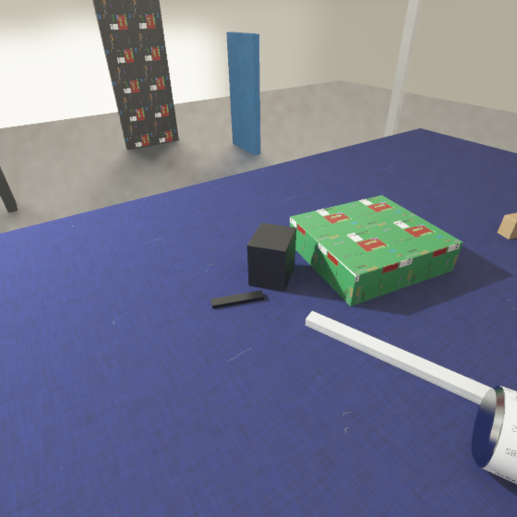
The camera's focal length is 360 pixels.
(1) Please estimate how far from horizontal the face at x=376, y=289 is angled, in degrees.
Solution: 90 deg
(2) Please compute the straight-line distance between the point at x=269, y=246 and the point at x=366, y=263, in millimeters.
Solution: 124 mm
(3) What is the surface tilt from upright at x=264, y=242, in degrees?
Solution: 89 deg
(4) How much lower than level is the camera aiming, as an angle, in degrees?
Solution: 35 deg
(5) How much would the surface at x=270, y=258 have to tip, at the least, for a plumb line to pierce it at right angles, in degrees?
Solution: 90 deg
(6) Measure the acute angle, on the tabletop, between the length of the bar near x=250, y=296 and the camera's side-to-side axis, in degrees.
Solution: 14 deg
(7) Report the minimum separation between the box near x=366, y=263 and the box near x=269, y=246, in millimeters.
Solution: 23 mm
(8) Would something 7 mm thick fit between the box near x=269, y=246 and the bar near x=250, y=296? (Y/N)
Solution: Y
